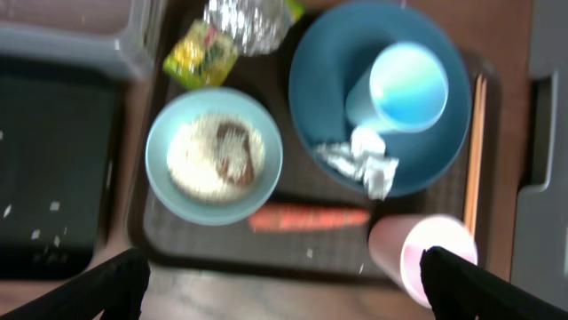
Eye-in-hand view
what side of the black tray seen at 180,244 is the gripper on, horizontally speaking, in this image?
right

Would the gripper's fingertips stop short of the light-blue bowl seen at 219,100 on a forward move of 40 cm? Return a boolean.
false

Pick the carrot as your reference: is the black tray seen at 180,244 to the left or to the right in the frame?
left

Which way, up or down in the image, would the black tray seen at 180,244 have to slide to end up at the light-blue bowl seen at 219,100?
up

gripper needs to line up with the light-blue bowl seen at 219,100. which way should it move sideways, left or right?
left

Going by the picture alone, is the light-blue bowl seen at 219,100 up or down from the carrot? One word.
up

